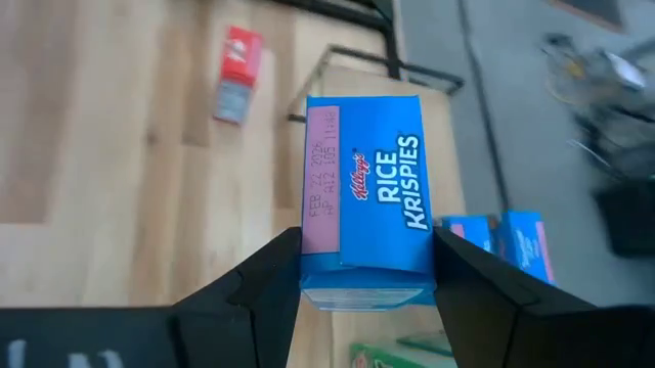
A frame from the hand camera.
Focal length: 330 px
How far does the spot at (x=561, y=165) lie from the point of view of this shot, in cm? 221.7 centimeters
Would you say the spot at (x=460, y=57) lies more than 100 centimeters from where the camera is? Yes
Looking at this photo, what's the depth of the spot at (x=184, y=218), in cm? 43.4 centimeters
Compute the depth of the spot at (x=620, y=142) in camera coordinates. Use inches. 99.7 inches
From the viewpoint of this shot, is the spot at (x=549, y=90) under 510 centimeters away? Yes
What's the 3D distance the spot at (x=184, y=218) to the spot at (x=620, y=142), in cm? 323.3 centimeters
